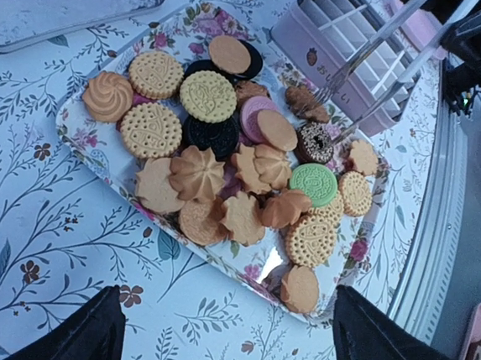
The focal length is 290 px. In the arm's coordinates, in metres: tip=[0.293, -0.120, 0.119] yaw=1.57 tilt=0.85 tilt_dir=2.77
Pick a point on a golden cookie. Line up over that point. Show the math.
Golden cookie: pixel (150, 129)
Going straight down, the gripper lands at: (168, 277)
Offset right in the picture ≈ -0.022 m
Offset up in the picture ≈ 0.109 m
Picture right, in the arm's axes = (cos(yaw), sin(yaw)) = (cos(1.57), sin(1.57)) = (0.001, 1.000)
Picture up, in the arm's axes = (-sin(yaw), cos(yaw)) = (-1.000, 0.001)
Move = offset right * picture right + offset up * picture up = -0.022 * (0.001, 1.000) + 0.109 * (-1.000, 0.001) = (-0.109, -0.022) m
Target = tip + move = (0.293, -0.120) + (-0.109, -0.022) = (0.184, -0.142) m
Length of the move = sqrt((-0.109)^2 + (-0.022)^2) = 0.111 m
Lined up already (within 0.02 m)? 0.111 >= 0.02, so no
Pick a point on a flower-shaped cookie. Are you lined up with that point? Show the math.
Flower-shaped cookie: pixel (197, 175)
Going straight down, the gripper lands at: (168, 277)
Offset right in the picture ≈ 0.013 m
Offset up in the picture ≈ 0.073 m
Picture right, in the arm's axes = (cos(yaw), sin(yaw)) = (cos(1.57), sin(1.57)) = (0.001, 1.000)
Picture up, in the arm's axes = (-sin(yaw), cos(yaw)) = (-1.000, 0.001)
Move = offset right * picture right + offset up * picture up = 0.013 * (0.001, 1.000) + 0.073 * (-1.000, 0.001) = (-0.073, 0.013) m
Target = tip + move = (0.293, -0.120) + (-0.073, 0.013) = (0.220, -0.107) m
Length of the move = sqrt((-0.073)^2 + 0.013^2) = 0.074 m
Lined up (within 0.02 m)? 0.074 >= 0.02, so no
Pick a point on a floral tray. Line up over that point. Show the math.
Floral tray: pixel (184, 35)
Going straight down, the gripper lands at: (168, 277)
Offset right in the picture ≈ -0.001 m
Offset up in the picture ≈ 0.222 m
Picture right, in the arm's axes = (cos(yaw), sin(yaw)) = (cos(1.57), sin(1.57)) = (0.001, 1.000)
Picture up, in the arm's axes = (-sin(yaw), cos(yaw)) = (-1.000, 0.001)
Move = offset right * picture right + offset up * picture up = -0.001 * (0.001, 1.000) + 0.222 * (-1.000, 0.001) = (-0.222, -0.001) m
Target = tip + move = (0.293, -0.120) + (-0.222, -0.001) = (0.071, -0.121) m
Length of the move = sqrt((-0.222)^2 + (-0.001)^2) = 0.222 m
Lined up already (within 0.02 m)? 0.222 >= 0.02, so no
